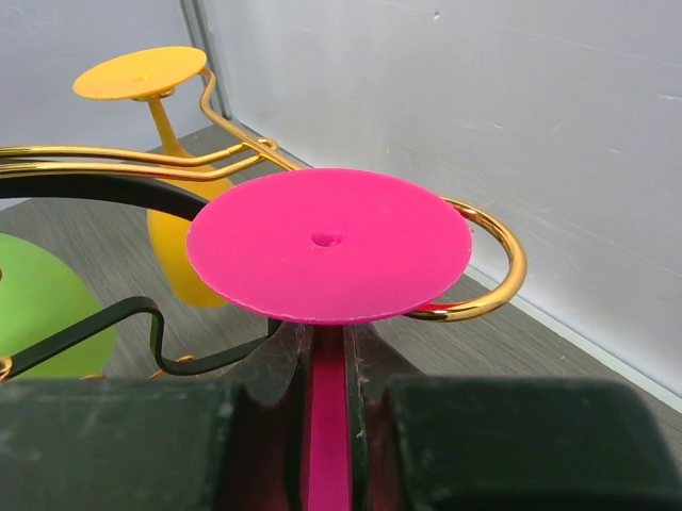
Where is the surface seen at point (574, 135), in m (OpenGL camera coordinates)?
(0.185, 0.096, -0.320)

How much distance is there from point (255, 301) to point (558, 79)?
31.9 centimetres

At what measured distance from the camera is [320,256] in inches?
4.26

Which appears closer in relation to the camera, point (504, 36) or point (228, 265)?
point (228, 265)

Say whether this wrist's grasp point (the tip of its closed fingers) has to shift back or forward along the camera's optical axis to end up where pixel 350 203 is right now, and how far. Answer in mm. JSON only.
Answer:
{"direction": "back", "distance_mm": 24}

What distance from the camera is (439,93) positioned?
40.0cm

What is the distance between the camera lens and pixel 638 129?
285 mm

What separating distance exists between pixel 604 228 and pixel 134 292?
46.9 centimetres

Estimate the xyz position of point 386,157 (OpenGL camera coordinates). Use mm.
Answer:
(62, 125, -507)

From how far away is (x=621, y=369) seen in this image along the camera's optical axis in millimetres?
363

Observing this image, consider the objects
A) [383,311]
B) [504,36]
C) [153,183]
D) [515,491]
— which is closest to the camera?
[515,491]

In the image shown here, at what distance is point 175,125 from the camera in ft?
2.53

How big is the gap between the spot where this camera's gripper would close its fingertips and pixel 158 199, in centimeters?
8.1

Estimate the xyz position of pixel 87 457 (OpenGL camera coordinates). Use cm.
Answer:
(-1.8, -1.5, -3.1)

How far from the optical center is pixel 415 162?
47.3 cm

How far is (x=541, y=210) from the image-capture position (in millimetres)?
375

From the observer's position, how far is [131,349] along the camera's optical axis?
1.356 feet

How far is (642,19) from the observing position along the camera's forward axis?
0.837 ft

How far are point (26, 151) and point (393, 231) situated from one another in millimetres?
121

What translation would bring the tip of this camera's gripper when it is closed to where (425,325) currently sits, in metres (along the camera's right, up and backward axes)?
(0.091, -0.046, -0.263)

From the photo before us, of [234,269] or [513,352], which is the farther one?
[513,352]

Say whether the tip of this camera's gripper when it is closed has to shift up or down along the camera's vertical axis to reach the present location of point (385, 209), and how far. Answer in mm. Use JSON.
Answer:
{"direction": "up", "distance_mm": 33}

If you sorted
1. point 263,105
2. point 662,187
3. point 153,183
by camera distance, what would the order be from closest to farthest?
point 153,183 → point 662,187 → point 263,105

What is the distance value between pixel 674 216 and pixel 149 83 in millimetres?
354

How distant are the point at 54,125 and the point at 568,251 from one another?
73.7 centimetres

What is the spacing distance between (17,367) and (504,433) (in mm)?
199
